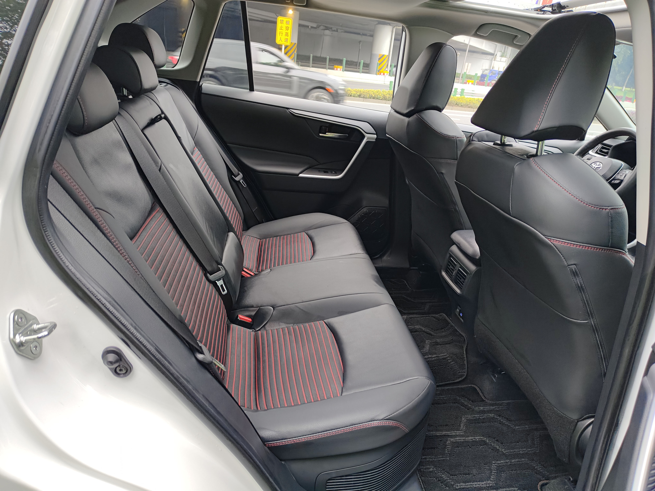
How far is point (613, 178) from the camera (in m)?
1.80
